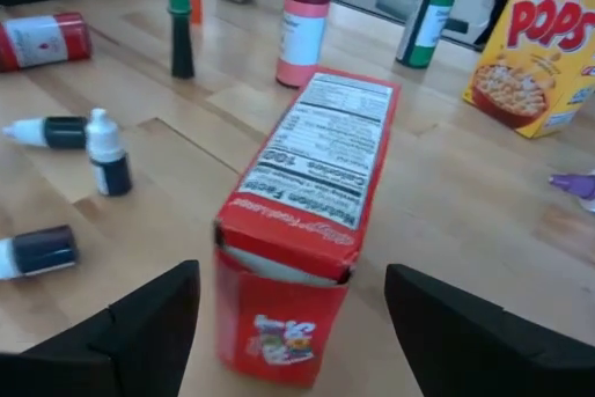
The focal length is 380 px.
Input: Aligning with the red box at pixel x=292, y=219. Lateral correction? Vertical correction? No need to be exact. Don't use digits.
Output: left: one millimetre / up: eighteen millimetres
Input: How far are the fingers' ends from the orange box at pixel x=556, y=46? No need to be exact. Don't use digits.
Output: two hundred eighty-three millimetres
